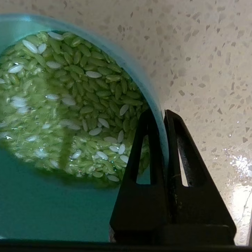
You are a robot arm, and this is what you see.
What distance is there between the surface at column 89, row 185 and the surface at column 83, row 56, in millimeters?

Straight line: 90 millimeters.

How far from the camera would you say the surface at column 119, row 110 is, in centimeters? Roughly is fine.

14 centimeters.

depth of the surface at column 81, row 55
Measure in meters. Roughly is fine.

I'd say 0.13 meters.

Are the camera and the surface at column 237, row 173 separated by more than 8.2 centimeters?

Yes.

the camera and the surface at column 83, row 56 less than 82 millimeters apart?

No.

